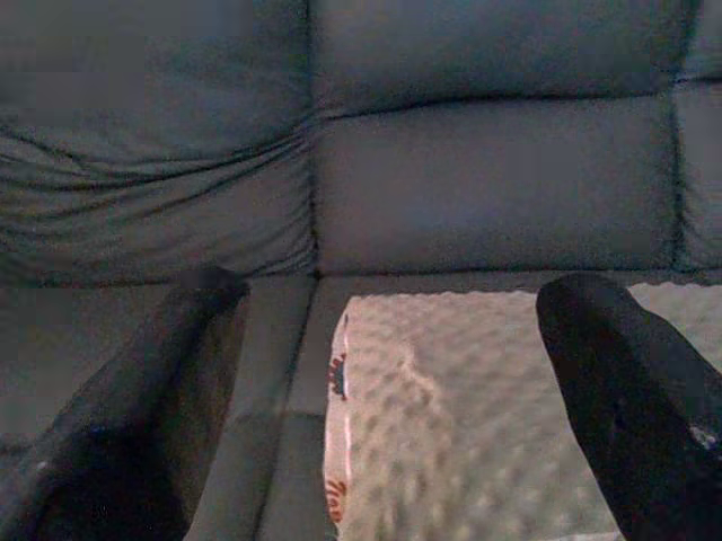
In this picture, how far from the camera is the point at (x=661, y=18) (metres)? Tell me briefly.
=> 0.564 m or so.
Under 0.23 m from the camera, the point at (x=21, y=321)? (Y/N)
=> N.
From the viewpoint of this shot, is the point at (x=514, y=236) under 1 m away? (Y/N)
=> Y.
